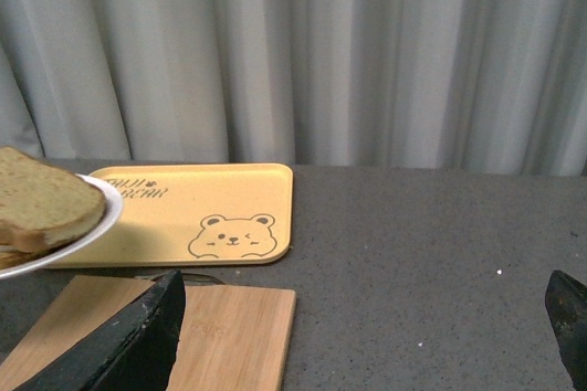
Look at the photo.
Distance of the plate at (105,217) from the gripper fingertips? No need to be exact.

0.40m

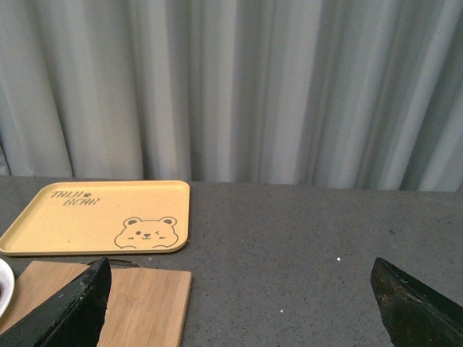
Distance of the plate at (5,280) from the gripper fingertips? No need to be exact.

0.45m

